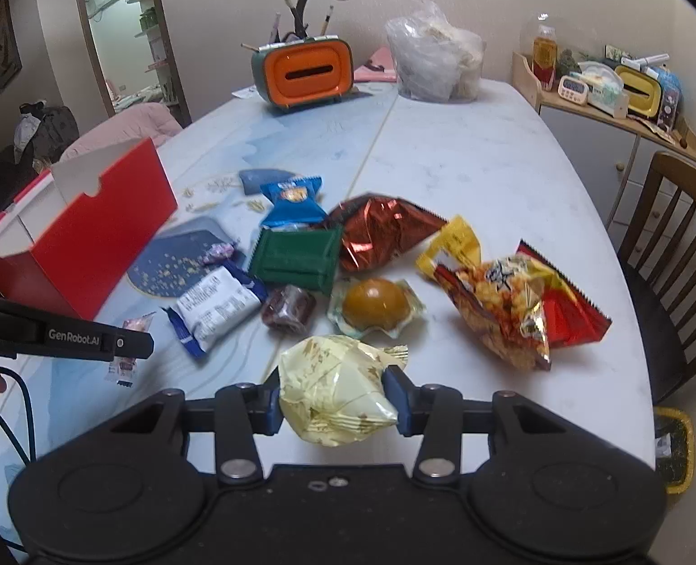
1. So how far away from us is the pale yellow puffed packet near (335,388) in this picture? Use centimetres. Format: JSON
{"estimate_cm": 11}
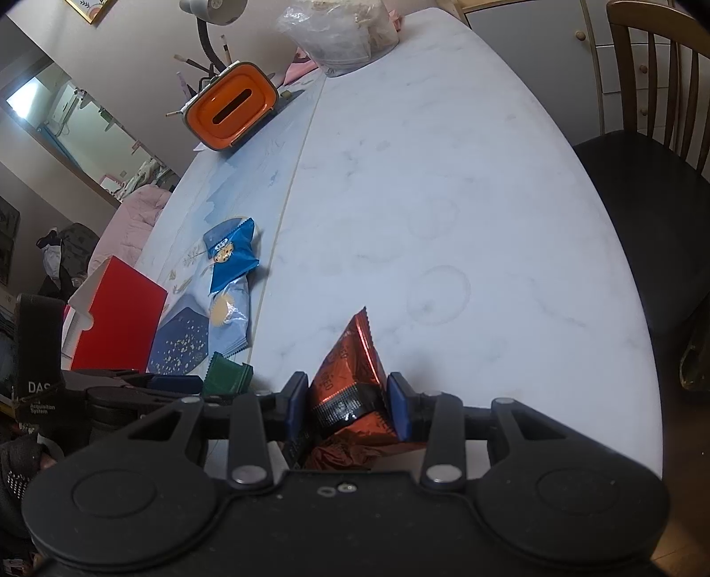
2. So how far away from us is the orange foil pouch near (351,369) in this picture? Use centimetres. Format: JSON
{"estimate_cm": 13}
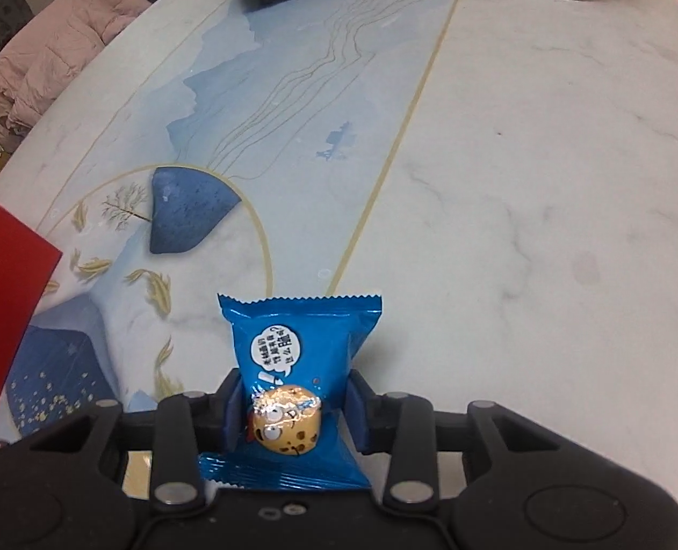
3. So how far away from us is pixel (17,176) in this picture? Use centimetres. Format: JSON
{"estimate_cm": 35}
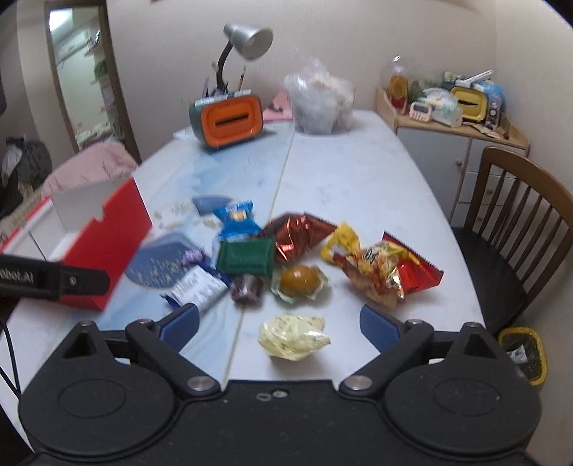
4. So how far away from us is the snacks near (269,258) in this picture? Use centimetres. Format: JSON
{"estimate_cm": 31}
